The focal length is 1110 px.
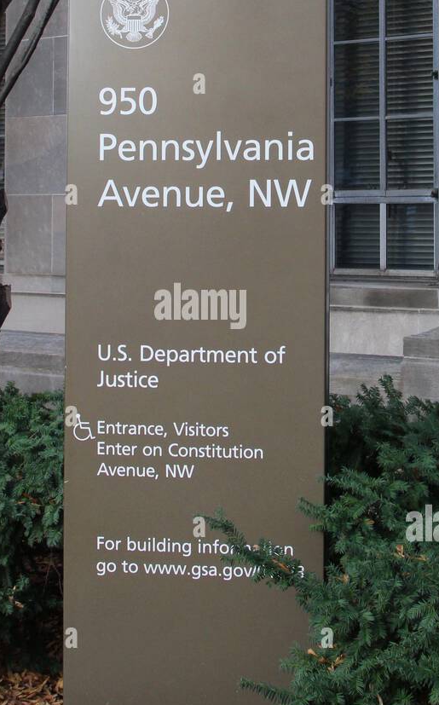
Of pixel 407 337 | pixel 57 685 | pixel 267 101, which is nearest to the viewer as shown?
pixel 267 101

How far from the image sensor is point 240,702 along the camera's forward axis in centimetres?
390

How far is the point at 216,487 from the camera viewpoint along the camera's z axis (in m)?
3.91

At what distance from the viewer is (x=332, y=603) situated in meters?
3.17

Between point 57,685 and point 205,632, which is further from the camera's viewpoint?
point 57,685

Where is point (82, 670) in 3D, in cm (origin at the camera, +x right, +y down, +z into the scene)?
(-49, 114, 401)

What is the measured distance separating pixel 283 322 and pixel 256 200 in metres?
0.43

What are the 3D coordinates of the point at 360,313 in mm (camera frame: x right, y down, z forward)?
(1176, -329, 9348)

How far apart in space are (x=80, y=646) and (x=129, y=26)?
7.25 ft

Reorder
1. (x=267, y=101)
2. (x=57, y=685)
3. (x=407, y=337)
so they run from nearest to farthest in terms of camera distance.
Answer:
1. (x=267, y=101)
2. (x=57, y=685)
3. (x=407, y=337)

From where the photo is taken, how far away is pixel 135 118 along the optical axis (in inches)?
153

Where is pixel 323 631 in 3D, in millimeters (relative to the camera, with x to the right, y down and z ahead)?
(295, 791, 3174)

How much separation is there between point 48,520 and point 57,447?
42cm

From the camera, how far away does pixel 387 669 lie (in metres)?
2.97

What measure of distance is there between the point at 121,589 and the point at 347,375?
515cm

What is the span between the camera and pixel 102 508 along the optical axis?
13.1ft

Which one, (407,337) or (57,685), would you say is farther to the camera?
(407,337)

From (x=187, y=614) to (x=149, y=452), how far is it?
585 mm

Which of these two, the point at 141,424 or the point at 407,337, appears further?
the point at 407,337

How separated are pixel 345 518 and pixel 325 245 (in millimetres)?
927

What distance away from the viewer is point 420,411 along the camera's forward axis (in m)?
4.90

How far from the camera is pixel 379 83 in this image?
982 centimetres

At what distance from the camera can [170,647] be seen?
3943 millimetres
